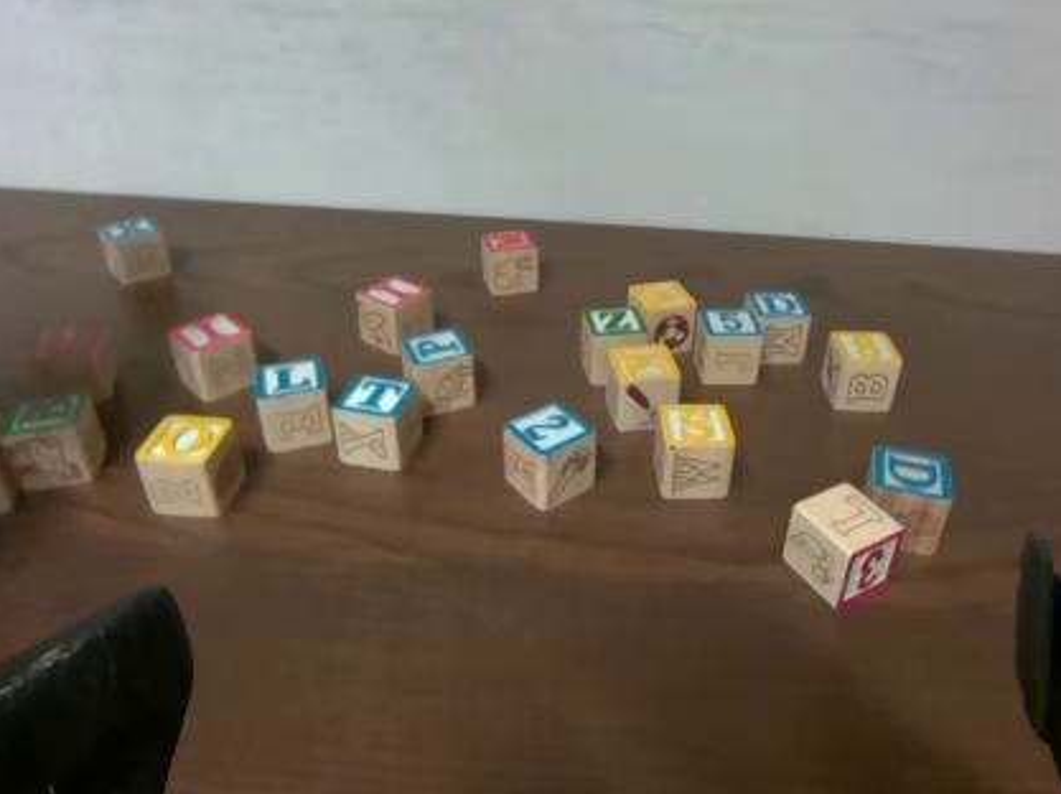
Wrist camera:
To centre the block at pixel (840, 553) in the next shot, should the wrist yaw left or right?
right
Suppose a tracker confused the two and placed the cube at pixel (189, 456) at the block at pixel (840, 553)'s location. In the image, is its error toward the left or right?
right
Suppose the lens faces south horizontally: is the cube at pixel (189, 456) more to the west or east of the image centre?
east
